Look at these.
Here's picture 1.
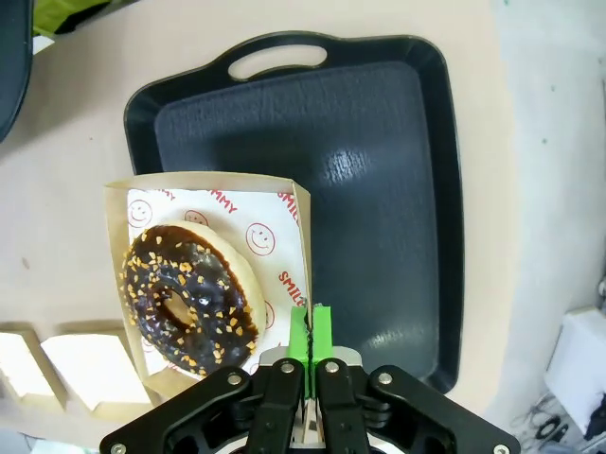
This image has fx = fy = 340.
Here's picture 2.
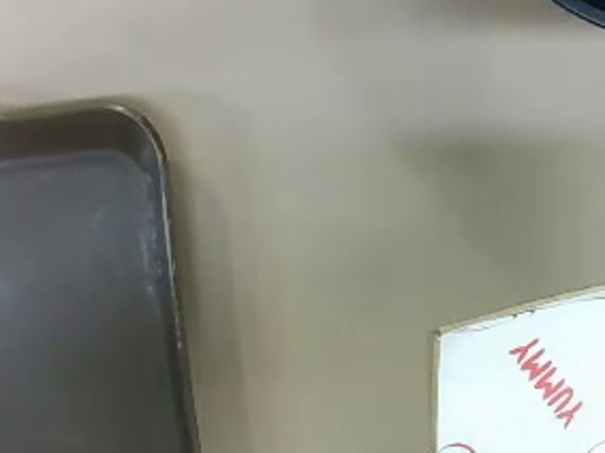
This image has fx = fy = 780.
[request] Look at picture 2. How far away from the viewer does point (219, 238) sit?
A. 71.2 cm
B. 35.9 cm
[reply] B. 35.9 cm
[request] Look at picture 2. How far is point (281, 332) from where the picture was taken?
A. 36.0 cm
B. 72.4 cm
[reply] A. 36.0 cm
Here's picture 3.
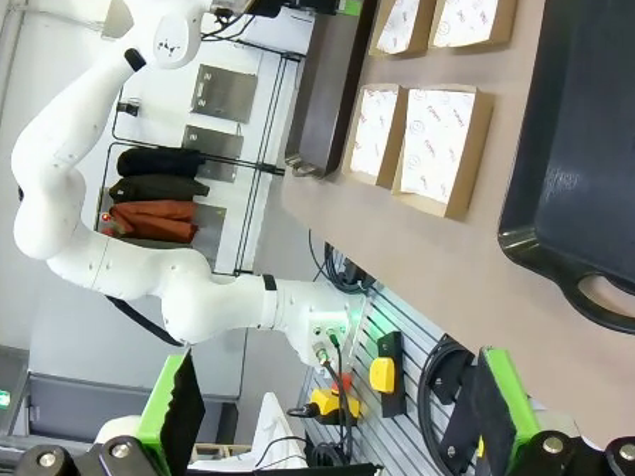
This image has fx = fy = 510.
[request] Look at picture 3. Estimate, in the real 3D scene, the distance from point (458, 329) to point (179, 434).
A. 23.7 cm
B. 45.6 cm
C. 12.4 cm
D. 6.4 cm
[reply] B. 45.6 cm
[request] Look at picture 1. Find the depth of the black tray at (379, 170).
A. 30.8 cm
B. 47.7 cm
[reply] A. 30.8 cm
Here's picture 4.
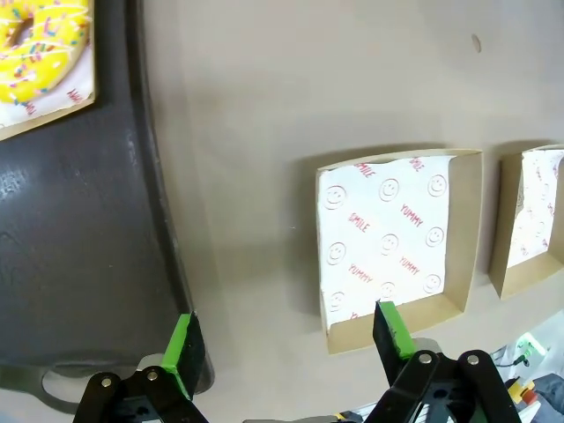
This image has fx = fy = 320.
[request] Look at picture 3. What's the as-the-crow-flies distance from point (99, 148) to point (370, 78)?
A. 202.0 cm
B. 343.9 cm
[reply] B. 343.9 cm
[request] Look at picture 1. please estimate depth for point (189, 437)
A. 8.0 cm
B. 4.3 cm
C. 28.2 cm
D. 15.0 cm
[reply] A. 8.0 cm
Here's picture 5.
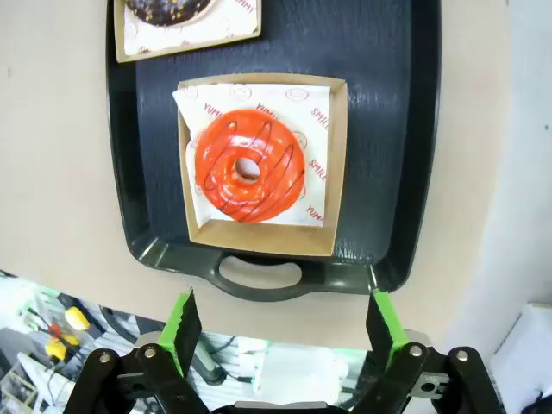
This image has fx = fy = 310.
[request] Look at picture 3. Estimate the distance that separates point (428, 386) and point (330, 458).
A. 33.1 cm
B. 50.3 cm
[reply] A. 33.1 cm
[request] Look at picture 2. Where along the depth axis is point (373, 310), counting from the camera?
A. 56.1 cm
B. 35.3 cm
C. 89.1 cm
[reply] B. 35.3 cm
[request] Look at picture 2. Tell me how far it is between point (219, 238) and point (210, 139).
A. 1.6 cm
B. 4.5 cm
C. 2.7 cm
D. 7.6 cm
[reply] B. 4.5 cm
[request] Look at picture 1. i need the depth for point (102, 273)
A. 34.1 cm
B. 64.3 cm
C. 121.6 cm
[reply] A. 34.1 cm
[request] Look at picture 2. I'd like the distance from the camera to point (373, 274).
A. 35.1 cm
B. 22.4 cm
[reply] A. 35.1 cm
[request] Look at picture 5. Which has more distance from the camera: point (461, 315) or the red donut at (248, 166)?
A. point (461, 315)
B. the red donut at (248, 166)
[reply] A. point (461, 315)
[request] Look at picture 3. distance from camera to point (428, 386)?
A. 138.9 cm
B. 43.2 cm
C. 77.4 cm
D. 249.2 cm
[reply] C. 77.4 cm
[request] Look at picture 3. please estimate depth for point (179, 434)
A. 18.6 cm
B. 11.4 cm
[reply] B. 11.4 cm
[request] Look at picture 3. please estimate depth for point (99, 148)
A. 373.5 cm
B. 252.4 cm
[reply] A. 373.5 cm
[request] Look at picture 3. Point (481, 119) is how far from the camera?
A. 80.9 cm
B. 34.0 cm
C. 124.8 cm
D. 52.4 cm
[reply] D. 52.4 cm
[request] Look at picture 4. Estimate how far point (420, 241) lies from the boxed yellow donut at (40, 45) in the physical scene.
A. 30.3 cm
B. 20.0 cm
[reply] A. 30.3 cm
